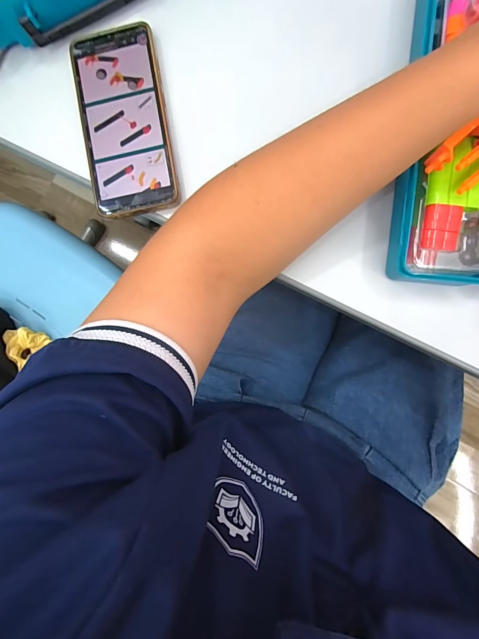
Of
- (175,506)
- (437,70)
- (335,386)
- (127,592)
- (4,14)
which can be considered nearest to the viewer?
(127,592)

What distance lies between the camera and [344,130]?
18.0 centimetres

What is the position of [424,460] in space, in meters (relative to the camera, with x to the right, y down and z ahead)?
(0.223, 0.170, 0.382)

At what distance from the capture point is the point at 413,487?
38.8 centimetres

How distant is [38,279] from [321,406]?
0.552 metres

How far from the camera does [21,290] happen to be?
1.944 feet

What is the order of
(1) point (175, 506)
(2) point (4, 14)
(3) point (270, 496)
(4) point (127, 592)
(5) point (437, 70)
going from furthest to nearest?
(2) point (4, 14), (3) point (270, 496), (5) point (437, 70), (1) point (175, 506), (4) point (127, 592)

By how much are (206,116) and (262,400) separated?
0.311 metres

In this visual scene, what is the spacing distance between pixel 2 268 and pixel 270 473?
0.606m

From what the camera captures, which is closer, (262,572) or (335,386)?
(262,572)

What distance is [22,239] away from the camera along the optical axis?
1.879 feet

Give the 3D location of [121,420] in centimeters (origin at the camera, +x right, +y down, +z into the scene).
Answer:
(-5.2, 4.5, 14.0)

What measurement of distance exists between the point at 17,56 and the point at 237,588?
0.439 metres

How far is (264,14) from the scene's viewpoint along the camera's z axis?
0.280 meters

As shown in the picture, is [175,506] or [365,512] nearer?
[175,506]

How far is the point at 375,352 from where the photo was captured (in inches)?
16.41

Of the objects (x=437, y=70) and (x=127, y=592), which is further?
(x=437, y=70)

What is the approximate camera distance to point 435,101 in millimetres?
164

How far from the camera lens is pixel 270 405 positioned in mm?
394

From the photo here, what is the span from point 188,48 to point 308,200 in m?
0.208

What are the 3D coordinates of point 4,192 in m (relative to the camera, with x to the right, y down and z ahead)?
(-0.713, -0.386, 0.963)

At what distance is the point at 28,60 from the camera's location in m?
0.287

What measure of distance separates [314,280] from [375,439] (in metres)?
0.227
